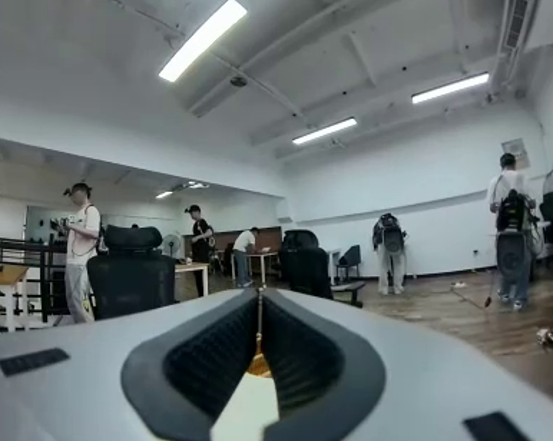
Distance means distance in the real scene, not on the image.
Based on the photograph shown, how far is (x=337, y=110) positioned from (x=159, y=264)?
364.2 cm

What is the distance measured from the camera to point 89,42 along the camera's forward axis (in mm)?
1680

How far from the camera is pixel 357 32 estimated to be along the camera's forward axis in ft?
6.848

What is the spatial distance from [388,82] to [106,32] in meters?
4.249

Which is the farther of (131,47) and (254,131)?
(254,131)

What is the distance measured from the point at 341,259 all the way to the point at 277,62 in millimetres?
3715

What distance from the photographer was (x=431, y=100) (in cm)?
315.7

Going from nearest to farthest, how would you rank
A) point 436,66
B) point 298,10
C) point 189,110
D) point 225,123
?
point 298,10 → point 436,66 → point 189,110 → point 225,123

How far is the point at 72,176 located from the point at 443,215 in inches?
355.68

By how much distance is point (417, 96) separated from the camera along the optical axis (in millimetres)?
2526

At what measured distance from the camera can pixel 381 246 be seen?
350.0cm

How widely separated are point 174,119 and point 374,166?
406.2 cm

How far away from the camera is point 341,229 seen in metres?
4.868

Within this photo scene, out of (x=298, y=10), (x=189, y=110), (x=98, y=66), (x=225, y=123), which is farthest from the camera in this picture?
(x=225, y=123)

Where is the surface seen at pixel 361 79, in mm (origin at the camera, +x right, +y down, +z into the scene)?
(1454, -2261, 2980)

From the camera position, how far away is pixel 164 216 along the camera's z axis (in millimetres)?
5178

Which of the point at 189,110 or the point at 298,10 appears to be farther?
the point at 189,110

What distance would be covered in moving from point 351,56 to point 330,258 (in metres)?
3.862

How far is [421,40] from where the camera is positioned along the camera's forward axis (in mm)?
2092

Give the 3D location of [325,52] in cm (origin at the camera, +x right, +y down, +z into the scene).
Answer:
(74.2, -231.8, 244.5)

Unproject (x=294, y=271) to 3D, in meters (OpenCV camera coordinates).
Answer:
(0.148, 0.419, 1.789)

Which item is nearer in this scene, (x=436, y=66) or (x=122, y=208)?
(x=436, y=66)

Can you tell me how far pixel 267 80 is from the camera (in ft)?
9.764
